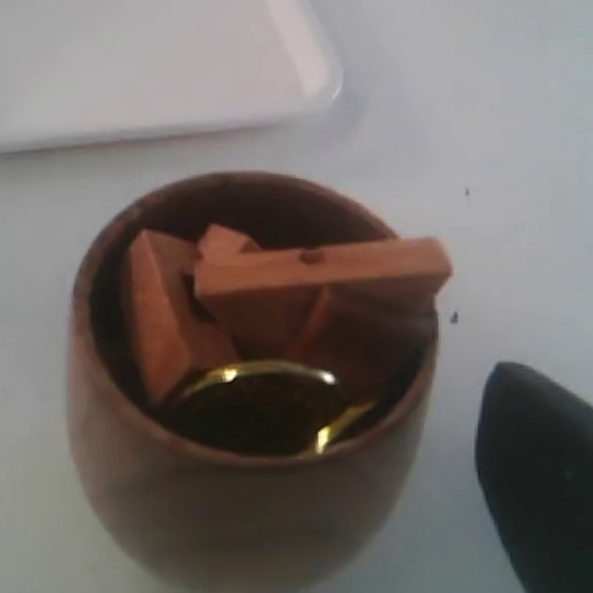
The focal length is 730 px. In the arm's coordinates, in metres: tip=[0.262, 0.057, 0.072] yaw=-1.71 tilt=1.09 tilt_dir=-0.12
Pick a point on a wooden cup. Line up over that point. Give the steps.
Wooden cup: pixel (239, 519)
Going straight down, the gripper lands at: (201, 457)
Offset right in the image ~ 0.006 m
Offset up in the image ~ -0.010 m
Image right, in the arm's axes = (cos(yaw), sin(yaw)) = (cos(-1.71), sin(-1.71)) = (-0.139, -0.990)
Image up, in the arm's axes = (-sin(yaw), cos(yaw)) = (0.990, -0.139)
Move = offset right * image right + offset up * image up = 0.006 * (-0.139, -0.990) + (-0.010) * (0.990, -0.139) = (-0.011, -0.005) m
Goal = tip + move = (0.262, 0.057) + (-0.011, -0.005) = (0.251, 0.052) m
Distance to move = sqrt((-0.011)**2 + (-0.005)**2) = 0.012 m
Lined up before moving (within 0.02 m)? 0.012 < 0.02, so yes
